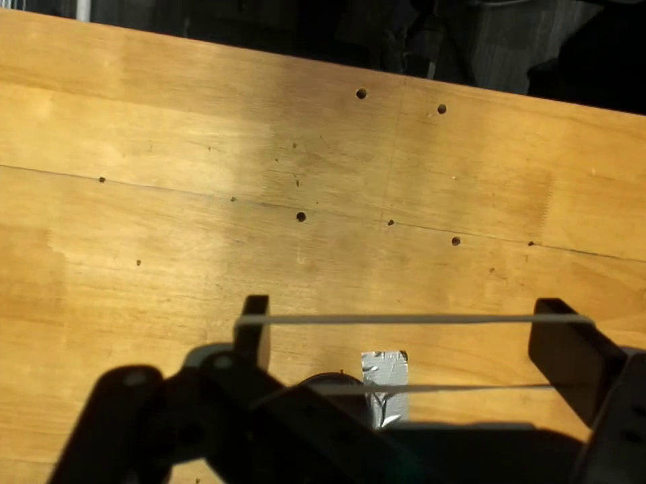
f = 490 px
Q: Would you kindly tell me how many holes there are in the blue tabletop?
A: The tabletop isn't blue; it's a yellowish-brown wood with several small holes in it.
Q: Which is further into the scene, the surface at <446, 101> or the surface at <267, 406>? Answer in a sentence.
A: Seen from the camera, of the surface at <446, 101> and the surface at <267, 406> the further one is the surface at <446, 101>.
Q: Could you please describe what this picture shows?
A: A black gripper with pale bands stretched between its fingers is held over a wooden surface dotted with small holes, with a dark area beyond the far edge.
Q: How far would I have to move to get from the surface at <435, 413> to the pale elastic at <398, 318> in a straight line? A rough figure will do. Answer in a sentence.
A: The straight-line distance between the surface at <435, 413> and the pale elastic at <398, 318> is 0.11 metres.
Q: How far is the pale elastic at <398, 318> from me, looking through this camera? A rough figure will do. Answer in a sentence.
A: The image puts the pale elastic at <398, 318> at a depth of 0.51 metres.
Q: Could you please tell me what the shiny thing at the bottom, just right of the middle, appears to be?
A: A piece of silvery tape or foil
